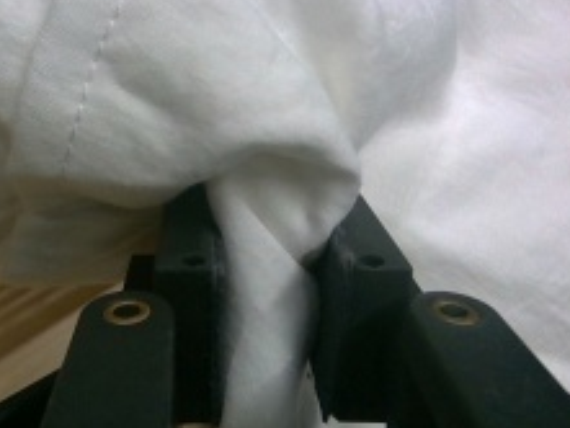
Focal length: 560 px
Q1. What's the camera depth reading for the surface at [88, 199], in cm? Answer in a sentence.
A1. The image puts the surface at [88, 199] at a depth of 9.2 cm.

Q2. Next: the surface at [287, 424] or the surface at [140, 372], which is closer to the camera? Answer in a sentence.
A2. From the camera's viewpoint, the closer of the surface at [287, 424] and the surface at [140, 372] is the surface at [140, 372].

Q3. In the actual world, the surface at [88, 199] is how far from the cloth located at [266, 272], in cm? Answer in a sentence.
A3. The straight-line distance between the surface at [88, 199] and the cloth located at [266, 272] is 3.3 cm.

